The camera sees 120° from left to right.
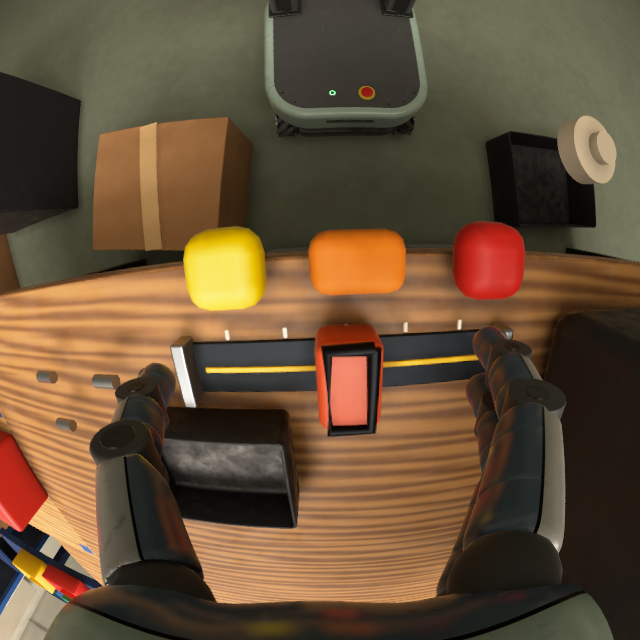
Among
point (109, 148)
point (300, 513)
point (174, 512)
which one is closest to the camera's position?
point (174, 512)

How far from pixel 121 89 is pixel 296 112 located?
2.987 feet

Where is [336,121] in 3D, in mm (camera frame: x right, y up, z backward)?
(48, 577, -762)

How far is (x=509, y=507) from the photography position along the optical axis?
0.036 meters

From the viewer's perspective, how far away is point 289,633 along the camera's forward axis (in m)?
0.020

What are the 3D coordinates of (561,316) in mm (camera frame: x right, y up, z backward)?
(281, 4, -280)

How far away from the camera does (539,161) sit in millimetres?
947

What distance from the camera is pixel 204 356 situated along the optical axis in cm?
28.9

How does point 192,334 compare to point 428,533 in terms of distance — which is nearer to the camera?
point 192,334

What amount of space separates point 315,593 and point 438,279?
660 millimetres

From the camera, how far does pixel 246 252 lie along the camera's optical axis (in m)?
0.224

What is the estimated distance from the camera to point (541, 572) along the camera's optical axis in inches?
0.92

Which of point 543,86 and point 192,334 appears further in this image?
point 543,86

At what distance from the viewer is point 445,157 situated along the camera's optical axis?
977 millimetres

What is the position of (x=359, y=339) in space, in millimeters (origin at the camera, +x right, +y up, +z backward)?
(31, -15, -238)

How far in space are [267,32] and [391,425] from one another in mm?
1063

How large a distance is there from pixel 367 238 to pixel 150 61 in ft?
4.667

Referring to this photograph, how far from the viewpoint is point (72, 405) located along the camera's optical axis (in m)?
0.324

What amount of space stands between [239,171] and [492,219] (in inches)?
37.77

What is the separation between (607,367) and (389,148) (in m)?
1.033

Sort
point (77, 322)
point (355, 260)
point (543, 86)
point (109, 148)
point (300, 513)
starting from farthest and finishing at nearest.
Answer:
point (543, 86)
point (109, 148)
point (300, 513)
point (77, 322)
point (355, 260)

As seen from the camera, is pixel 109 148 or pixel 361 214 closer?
pixel 109 148

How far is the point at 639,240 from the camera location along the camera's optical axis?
40.07 inches
